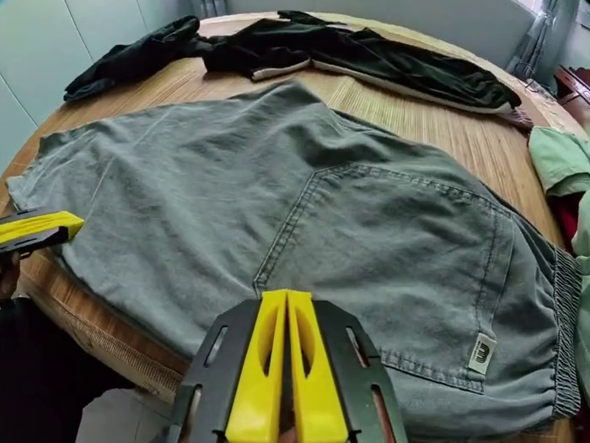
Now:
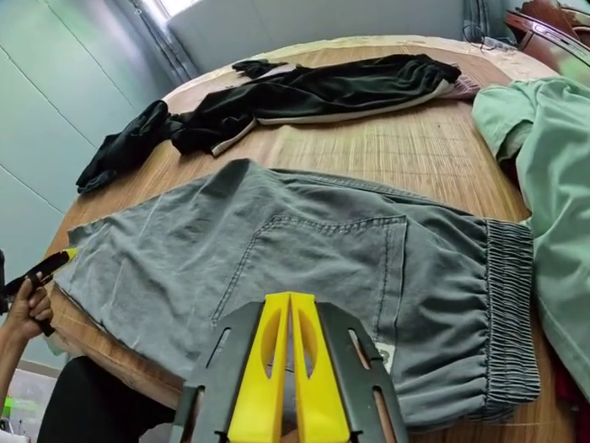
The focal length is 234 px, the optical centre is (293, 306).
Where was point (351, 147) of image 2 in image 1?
[423, 124]
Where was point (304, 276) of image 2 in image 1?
[392, 242]
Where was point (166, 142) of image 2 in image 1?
[187, 59]
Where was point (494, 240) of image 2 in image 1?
[559, 265]
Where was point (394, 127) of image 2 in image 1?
[460, 124]
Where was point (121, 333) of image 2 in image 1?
[86, 270]
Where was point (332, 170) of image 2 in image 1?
[408, 137]
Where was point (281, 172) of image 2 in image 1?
[347, 118]
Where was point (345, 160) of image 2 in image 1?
[418, 133]
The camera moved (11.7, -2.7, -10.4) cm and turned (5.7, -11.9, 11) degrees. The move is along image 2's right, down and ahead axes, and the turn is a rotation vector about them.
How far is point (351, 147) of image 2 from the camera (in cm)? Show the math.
Match in image 1: (423, 124)
Lens distortion: too large to triangulate
Depth by eye ≈ 39.8 cm
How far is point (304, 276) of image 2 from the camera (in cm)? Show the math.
Match in image 1: (392, 242)
Lens distortion: too large to triangulate
Depth by eye ≈ 29.8 cm
